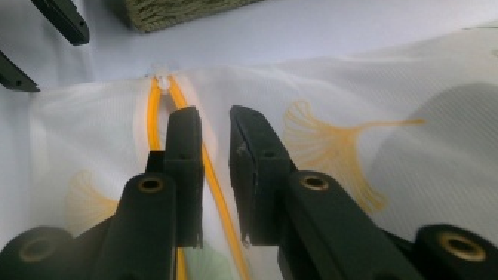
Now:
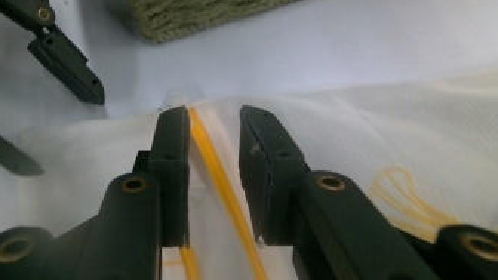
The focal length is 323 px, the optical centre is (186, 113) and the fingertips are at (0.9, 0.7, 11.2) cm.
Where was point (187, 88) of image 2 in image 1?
[167, 63]
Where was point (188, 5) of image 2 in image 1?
[169, 1]
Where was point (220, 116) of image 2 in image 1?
[191, 81]
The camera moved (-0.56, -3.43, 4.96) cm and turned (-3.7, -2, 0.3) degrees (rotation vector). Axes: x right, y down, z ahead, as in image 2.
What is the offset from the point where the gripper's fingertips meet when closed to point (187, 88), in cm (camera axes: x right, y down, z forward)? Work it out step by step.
Match in image 1: (167, 63)
Lens distortion: small
Without the rotation = (167, 63) rotated by (3.7, 2, -0.3) degrees = (178, 42)
Shift in y = 42 - 88 = -46 px
Pixels from centre = 42 - 113 = -71 px
Depth = (focal length * move down - pixels from centre * move ahead) / shift = (323 * (-3.43) - (-71) * 4.96) / (-46) = (-1107.89 - (-352.16)) / (-46) = -755.73 / (-46) = 16.4 cm
Right of the camera = (x - centre x) * depth / focal length = (187 - 186) * 16.4 / 323 = 0.1 cm
Down from the camera = (y - centre y) * depth / focal length = (88 - 113) * 16.4 / 323 = -1.3 cm
Offset = (right, down, depth) - fingertips = (0.1, -1.3, 16.4) - (0.9, 0.7, 11.2) = (-0.8, -2.0, 5.2) cm
Would the fingertips close on that exact spot? no
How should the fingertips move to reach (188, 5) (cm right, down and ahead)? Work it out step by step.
Match in image 1: (169, 1)
Lens distortion: small
Without the rotation = (169, 1) rotated by (3.7, 2, -0.3) degrees = (179, -23)
Shift in y = -23 - 5 = -28 px
Pixels from centre = -23 - 113 = -136 px
Depth = (focal length * move down - pixels from centre * move ahead) / shift = (323 * (-3.43) - (-136) * 4.96) / (-28) = (-1107.89 - (-674.56)) / (-28) = -433.33 / (-28) = 15.5 cm
Right of the camera = (x - centre x) * depth / focal length = (188 - 186) * 15.5 / 323 = 0.1 cm
Down from the camera = (y - centre y) * depth / focal length = (5 - 113) * 15.5 / 323 = -5.2 cm
Offset = (right, down, depth) - fingertips = (0.1, -5.2, 15.5) - (0.9, 0.7, 11.2) = (-0.8, -5.9, 4.3) cm
Would the fingertips close on that exact spot? no
